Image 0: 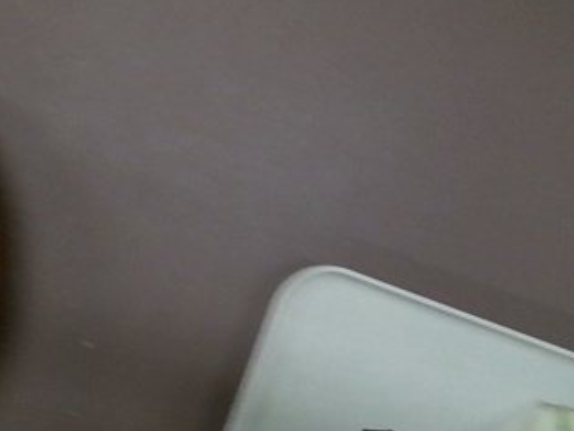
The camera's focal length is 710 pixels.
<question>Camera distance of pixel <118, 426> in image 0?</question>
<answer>42.2 cm</answer>
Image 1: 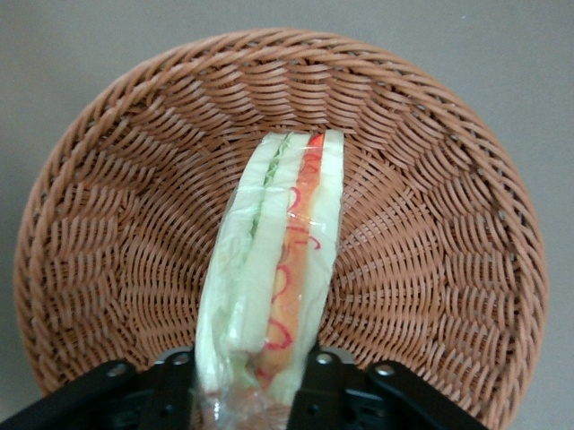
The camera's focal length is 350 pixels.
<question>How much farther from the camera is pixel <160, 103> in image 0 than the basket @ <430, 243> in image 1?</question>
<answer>20.7 cm</answer>
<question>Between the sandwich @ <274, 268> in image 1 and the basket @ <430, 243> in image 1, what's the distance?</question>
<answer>13.1 cm</answer>
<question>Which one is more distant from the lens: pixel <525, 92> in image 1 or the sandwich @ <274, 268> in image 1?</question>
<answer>pixel <525, 92> in image 1</answer>
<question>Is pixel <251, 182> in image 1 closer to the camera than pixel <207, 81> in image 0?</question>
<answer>yes</answer>
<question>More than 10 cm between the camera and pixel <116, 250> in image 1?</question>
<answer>yes</answer>
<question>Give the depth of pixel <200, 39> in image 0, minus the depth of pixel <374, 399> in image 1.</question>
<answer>33.2 cm</answer>
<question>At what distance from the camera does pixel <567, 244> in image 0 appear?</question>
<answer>44.2 cm</answer>
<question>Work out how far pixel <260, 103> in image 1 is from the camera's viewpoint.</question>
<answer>20.5 cm</answer>
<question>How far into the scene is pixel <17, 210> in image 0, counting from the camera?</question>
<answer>42.3 cm</answer>
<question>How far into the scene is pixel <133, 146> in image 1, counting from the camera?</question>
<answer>20.3 cm</answer>
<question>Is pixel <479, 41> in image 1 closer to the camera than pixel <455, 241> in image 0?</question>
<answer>yes</answer>
